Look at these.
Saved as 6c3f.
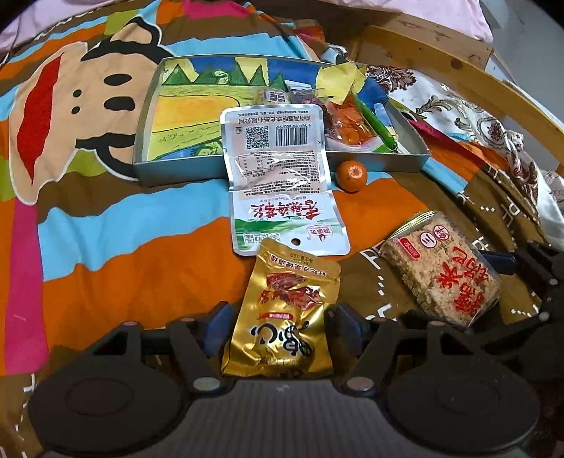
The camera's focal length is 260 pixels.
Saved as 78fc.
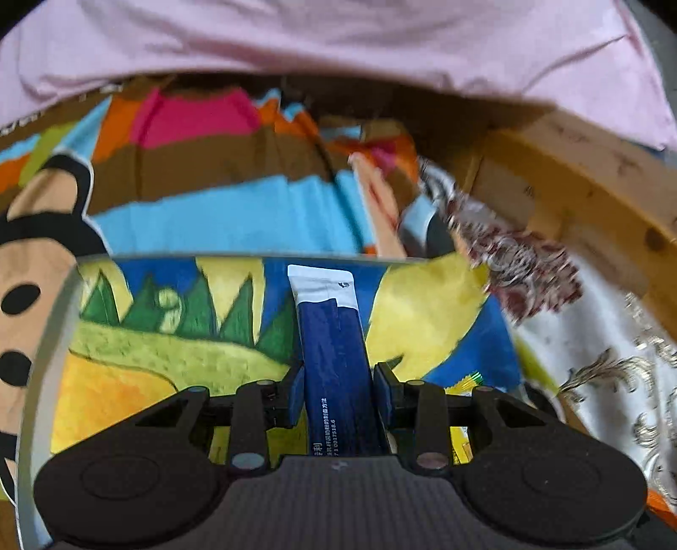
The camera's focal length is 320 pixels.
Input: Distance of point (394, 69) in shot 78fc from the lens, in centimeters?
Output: The camera is 30.7 centimetres from point (394, 69) in shot 78fc.
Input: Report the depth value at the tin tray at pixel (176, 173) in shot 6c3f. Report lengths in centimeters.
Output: Its depth is about 22.7 centimetres.
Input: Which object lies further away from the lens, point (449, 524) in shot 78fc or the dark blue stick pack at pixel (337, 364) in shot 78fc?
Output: It's the dark blue stick pack at pixel (337, 364) in shot 78fc.
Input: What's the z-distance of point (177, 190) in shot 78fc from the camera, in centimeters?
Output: 24.5 centimetres from the camera.
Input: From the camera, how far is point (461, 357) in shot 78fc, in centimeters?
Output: Approximately 22.8 centimetres.
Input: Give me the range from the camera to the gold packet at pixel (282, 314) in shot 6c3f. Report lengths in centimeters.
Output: About 14.7 centimetres.
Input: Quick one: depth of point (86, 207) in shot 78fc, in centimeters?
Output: 21.7 centimetres or so.
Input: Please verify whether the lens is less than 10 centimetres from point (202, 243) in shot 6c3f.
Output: No
